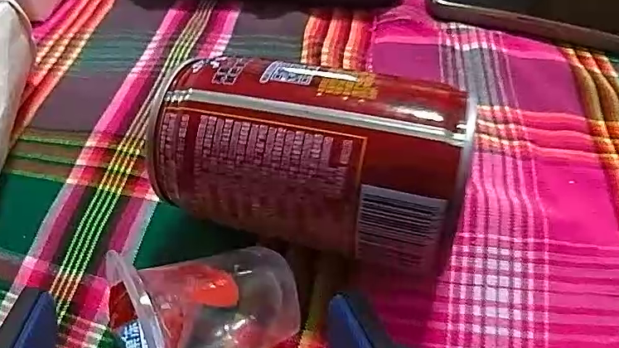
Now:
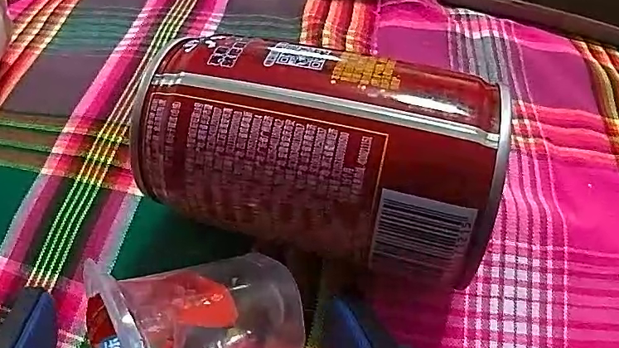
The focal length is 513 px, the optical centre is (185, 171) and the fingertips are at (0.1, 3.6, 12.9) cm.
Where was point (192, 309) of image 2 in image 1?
[200, 291]
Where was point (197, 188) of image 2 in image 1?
[205, 190]
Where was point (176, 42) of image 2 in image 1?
[186, 63]
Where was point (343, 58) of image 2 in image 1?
[329, 73]
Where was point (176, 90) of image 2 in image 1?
[184, 105]
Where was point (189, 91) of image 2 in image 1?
[196, 105]
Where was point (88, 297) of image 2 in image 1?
[110, 288]
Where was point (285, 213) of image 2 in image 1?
[281, 209]
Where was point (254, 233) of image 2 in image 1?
[257, 229]
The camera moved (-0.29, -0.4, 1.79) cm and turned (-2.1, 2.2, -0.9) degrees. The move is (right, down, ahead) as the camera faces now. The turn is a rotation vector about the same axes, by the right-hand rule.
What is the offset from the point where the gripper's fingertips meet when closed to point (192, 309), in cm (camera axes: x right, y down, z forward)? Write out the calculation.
Match in image 1: (200, 291)
Lens distortion: small
Corrected for the turn = (200, 291) rotated by (2.1, -2.2, 0.9) degrees = (179, 271)
Shift in y = 271 - 309 = -38 px
Pixels from centre = 271 - 171 = 100 px
Depth = (focal length × move down - pixels from centre × move ahead) / shift = (513 × (-0.4) - 100 × 1.79) / (-38) = (-205.2 - 179) / (-38) = -384.2 / (-38) = 10.1 cm
Right of the camera = (x - centre x) × depth / focal length = (192 - 185) × 10.1 / 513 = 0.1 cm
Down from the camera = (y - centre y) × depth / focal length = (309 - 171) × 10.1 / 513 = 2.7 cm
Offset = (right, down, depth) - fingertips = (0.1, 2.7, 10.1) - (0.1, 3.6, 12.9) = (0.0, -0.9, -2.8) cm
Between the fingers? maybe
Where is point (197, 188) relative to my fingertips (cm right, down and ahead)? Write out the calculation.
Match in image 1: (205, 190)
Lens distortion: small
Corrected for the turn = (205, 190) rotated by (2.1, -2.2, 0.9) degrees = (185, 171)
Shift in y = 171 - 188 = -17 px
Pixels from centre = 171 - 171 = 0 px
Depth = (focal length × move down - pixels from centre × move ahead) / shift = (513 × (-0.4) - 0 × 1.79) / (-17) = (-205.2 - 0) / (-17) = -205.2 / (-17) = 12.1 cm
Right of the camera = (x - centre x) × depth / focal length = (197 - 185) × 12.1 / 513 = 0.3 cm
Down from the camera = (y - centre y) × depth / focal length = (188 - 171) × 12.1 / 513 = 0.4 cm
Offset = (right, down, depth) - fingertips = (0.3, 0.4, 12.1) - (0.1, 3.6, 12.9) = (0.2, -3.2, -0.8) cm
Between the fingers? no
